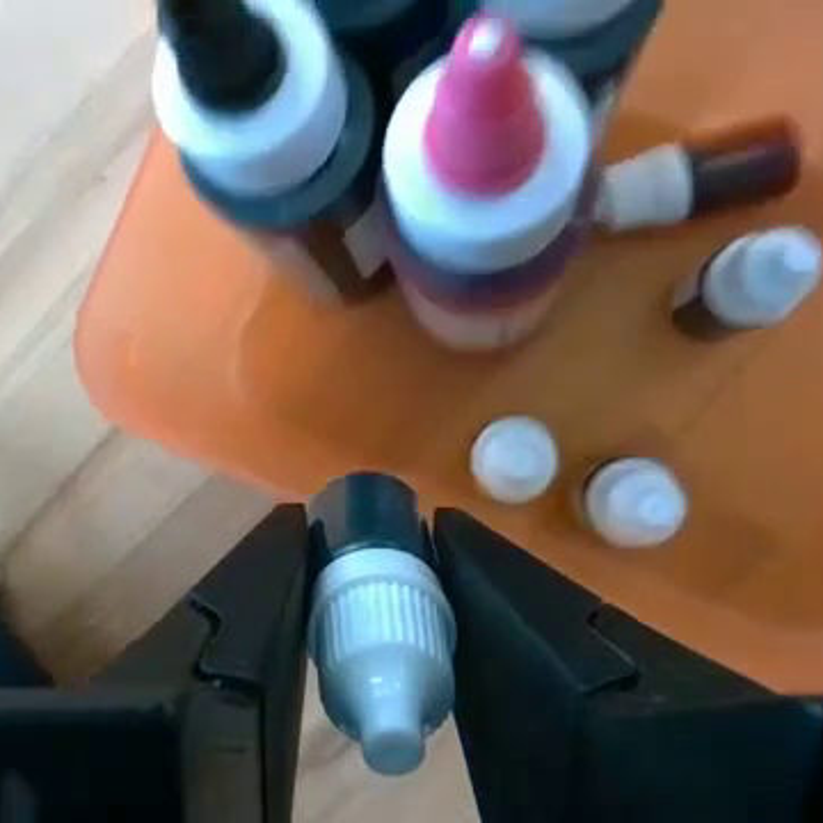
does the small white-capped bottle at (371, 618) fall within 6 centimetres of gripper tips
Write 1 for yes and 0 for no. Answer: 1
